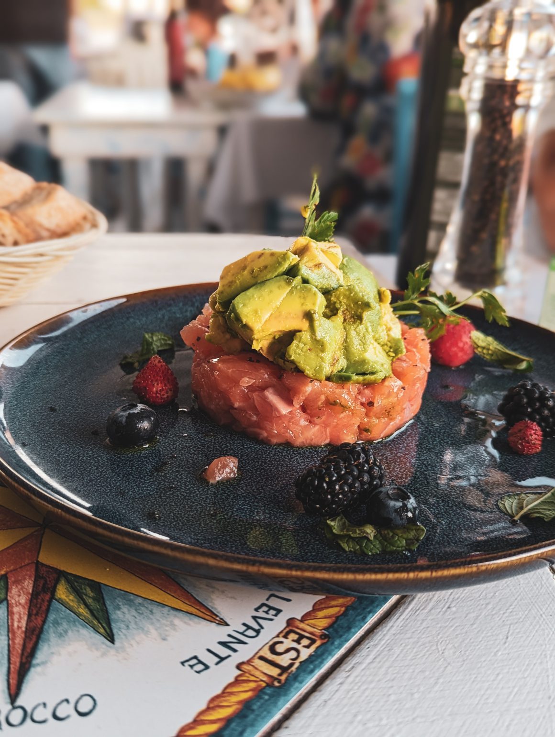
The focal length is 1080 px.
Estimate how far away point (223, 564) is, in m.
0.299
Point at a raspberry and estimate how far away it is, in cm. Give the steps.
Pixel: (156, 382)
Endpoints: (150, 359), (161, 404)
Apparent size = √((161 − 150)² + (404 − 359)²) = 46 px
Physical size ≈ 1.7 cm
Depth = focal length × physical size / apparent size = 1080 × 1.7 / 46 = 39.9 cm
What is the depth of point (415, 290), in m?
0.420
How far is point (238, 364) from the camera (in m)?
0.392
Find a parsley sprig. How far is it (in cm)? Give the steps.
Pixel: (450, 314)
Endpoints: (407, 288), (533, 362)
Apparent size = √((533 − 407)² + (362 − 288)²) = 146 px
Physical size ≈ 5.8 cm
Depth = focal length × physical size / apparent size = 1080 × 5.8 / 146 = 42.9 cm
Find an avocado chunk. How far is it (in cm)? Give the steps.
Pixel: (252, 272)
Endpoints: (217, 291), (291, 252)
Apparent size = √((291 − 217)² + (291 − 252)²) = 84 px
Physical size ≈ 3.0 cm
Depth = focal length × physical size / apparent size = 1080 × 3.0 / 84 = 38.6 cm
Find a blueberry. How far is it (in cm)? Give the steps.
Pixel: (132, 425)
Endpoints: (106, 432), (158, 419)
Apparent size = √((158 − 106)² + (432 − 419)²) = 54 px
Physical size ≈ 1.8 cm
Depth = focal length × physical size / apparent size = 1080 × 1.8 / 54 = 36.0 cm
